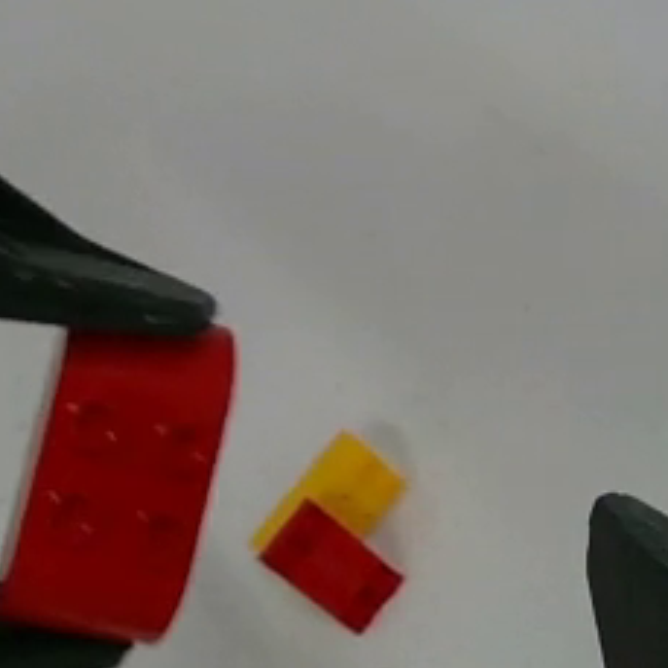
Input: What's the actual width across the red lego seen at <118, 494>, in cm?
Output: 3.1 cm
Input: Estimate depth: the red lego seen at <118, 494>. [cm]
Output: 20.2 cm
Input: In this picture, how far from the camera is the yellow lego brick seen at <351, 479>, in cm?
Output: 47.6 cm
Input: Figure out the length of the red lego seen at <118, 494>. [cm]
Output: 5.4 cm
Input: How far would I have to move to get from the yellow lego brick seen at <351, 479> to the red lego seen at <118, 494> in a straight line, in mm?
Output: 280 mm
